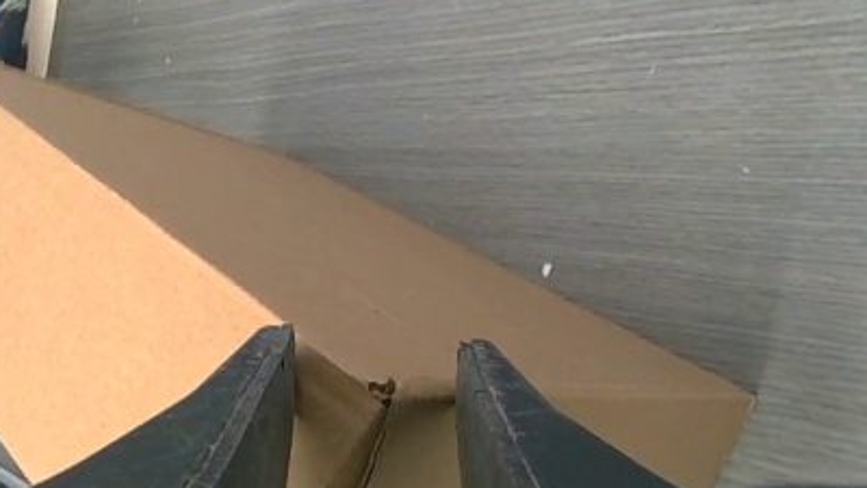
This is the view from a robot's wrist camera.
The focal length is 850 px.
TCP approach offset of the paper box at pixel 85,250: 0.046 m
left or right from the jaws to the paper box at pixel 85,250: left
